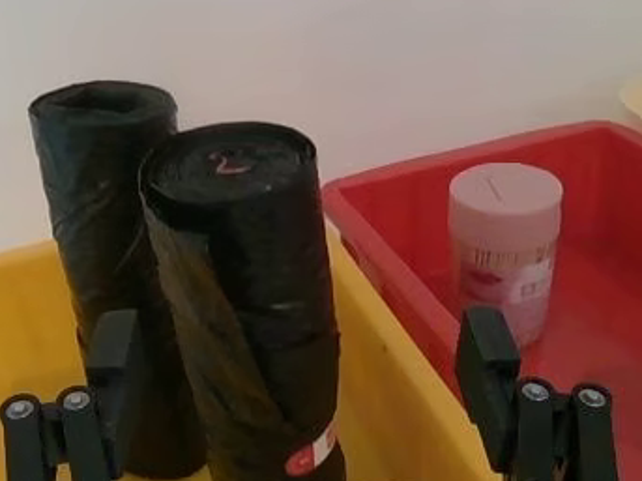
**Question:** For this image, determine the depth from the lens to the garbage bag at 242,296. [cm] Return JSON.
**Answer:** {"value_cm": 17.9}

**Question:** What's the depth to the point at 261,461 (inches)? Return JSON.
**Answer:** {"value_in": 8.2}

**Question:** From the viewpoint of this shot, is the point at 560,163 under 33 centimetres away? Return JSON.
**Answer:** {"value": false}

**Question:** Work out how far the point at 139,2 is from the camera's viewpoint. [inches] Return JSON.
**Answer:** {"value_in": 15.5}

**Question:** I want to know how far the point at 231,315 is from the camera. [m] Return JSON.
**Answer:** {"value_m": 0.181}

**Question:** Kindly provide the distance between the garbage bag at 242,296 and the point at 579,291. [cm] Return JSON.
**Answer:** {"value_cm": 27.1}

